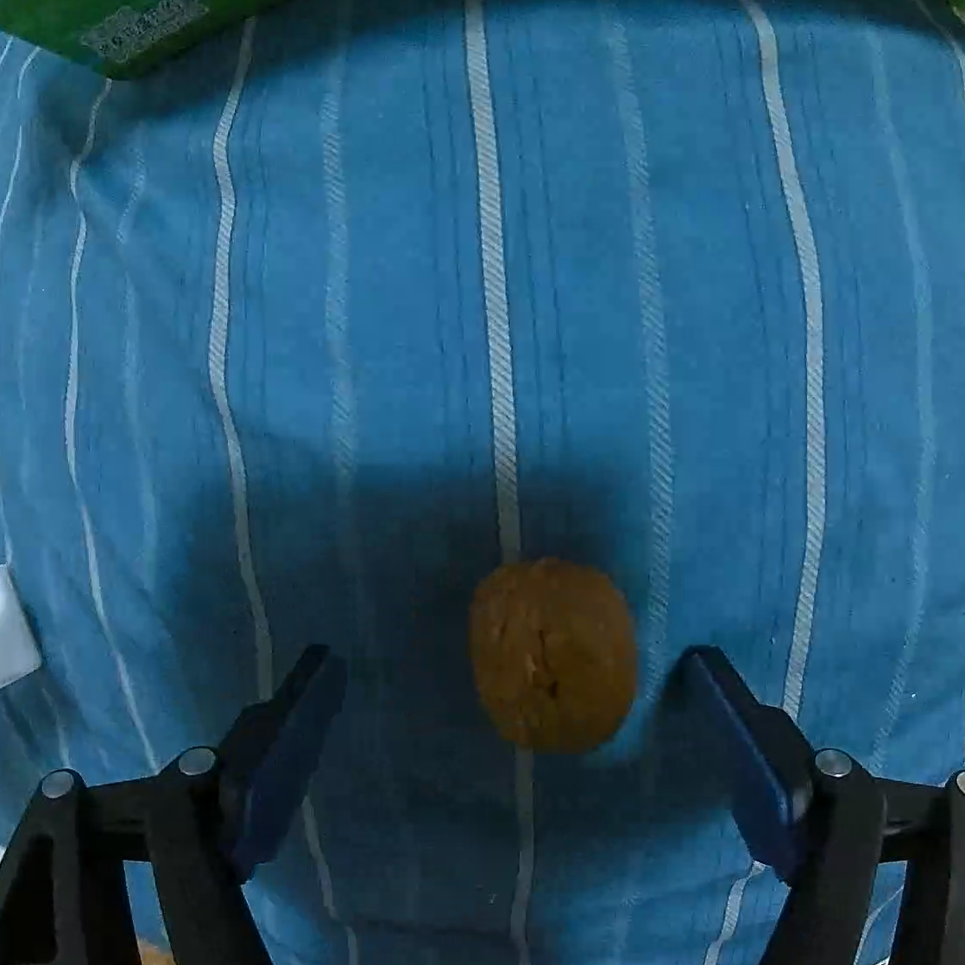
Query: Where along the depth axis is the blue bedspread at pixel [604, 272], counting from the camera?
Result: roughly 0.095 metres
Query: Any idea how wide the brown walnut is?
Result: roughly 0.029 metres
